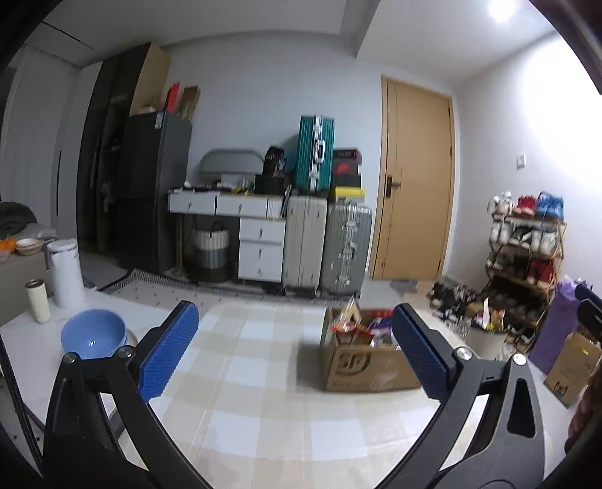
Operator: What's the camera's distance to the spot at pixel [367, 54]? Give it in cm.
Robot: 202
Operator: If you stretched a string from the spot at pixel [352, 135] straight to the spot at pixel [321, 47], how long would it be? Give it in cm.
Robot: 124
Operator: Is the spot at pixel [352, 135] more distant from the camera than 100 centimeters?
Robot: yes
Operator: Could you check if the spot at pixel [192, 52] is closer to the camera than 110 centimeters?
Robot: no
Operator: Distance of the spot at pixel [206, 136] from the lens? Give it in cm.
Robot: 215
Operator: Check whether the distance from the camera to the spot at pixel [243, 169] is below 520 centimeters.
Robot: yes
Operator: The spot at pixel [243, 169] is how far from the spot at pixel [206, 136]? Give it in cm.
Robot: 59
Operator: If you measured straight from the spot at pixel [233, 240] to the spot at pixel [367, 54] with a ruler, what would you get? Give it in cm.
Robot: 260
